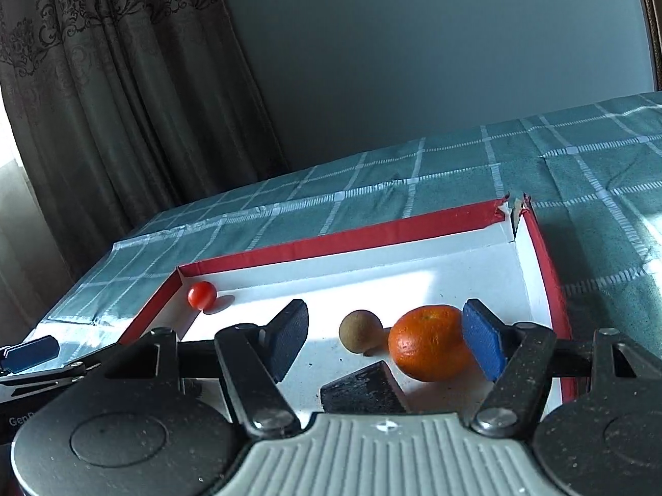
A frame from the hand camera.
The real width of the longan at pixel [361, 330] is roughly 26 millimeters.
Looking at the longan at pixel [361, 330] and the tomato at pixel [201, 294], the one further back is the tomato.
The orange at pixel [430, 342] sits 175 millimeters from the camera.
